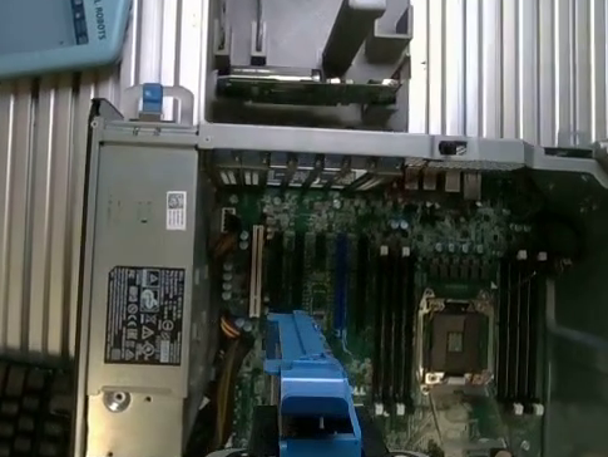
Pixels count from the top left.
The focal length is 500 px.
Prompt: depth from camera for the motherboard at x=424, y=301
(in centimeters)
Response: 48.8cm

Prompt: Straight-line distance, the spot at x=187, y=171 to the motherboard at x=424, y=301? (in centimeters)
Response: 27.7cm

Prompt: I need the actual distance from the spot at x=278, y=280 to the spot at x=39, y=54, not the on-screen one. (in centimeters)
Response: 31.1cm

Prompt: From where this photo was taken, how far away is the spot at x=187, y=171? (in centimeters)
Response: 32.5cm

